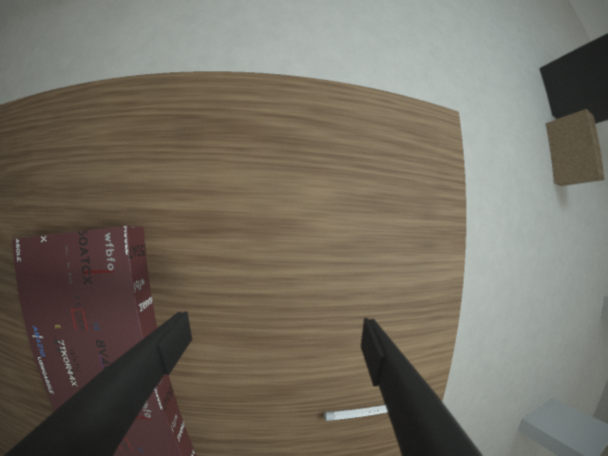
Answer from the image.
Work out whether the pencil near <354, 412> or the box near <95, 322> is the more distant one.
A) the box B) the pencil
B) the pencil
What distance separates the pencil near <354, 412> from the box near <95, 322>?
A) 24.8 cm B) 12.9 cm
A) 24.8 cm
does the spot at pixel <250, 264> sit further than 10 cm away from the lens
A) No B) Yes
B) Yes
Along the viewing direction, how far away is the spot at pixel <98, 199>?
A) 19.3 cm B) 10.5 cm C) 5.7 cm
A) 19.3 cm
Let me know the depth of the spot at pixel <387, 297>.
A) 11.1 cm B) 50.8 cm C) 5.2 cm D) 23.8 cm
D) 23.8 cm
